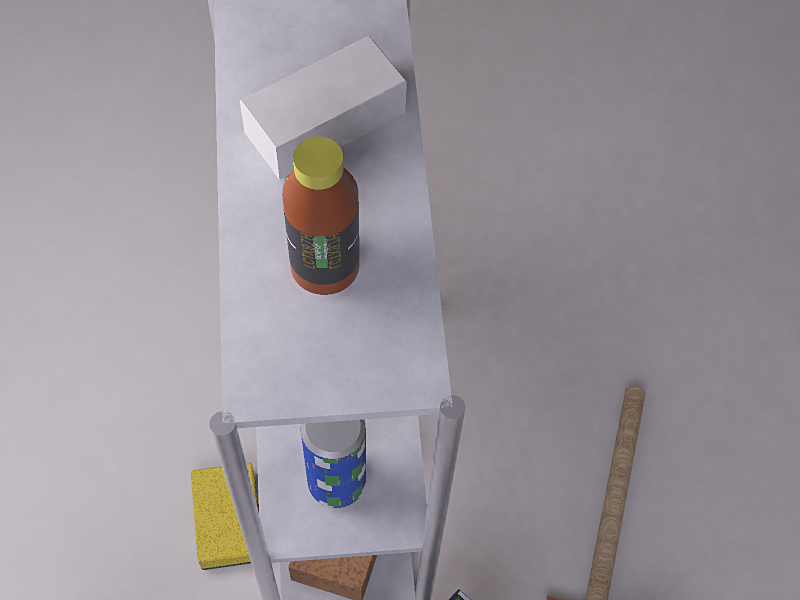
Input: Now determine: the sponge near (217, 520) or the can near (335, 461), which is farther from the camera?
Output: The sponge.
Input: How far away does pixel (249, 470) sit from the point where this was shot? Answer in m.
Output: 1.43 m.
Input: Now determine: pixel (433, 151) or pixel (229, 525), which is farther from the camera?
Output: Pixel (433, 151).
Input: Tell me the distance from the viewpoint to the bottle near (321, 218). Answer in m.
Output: 0.76 m.
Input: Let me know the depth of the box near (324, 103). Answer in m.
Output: 0.87 m.
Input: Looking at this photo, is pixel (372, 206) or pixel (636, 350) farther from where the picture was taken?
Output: Pixel (636, 350).
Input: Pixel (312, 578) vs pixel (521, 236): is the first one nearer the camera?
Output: Yes.
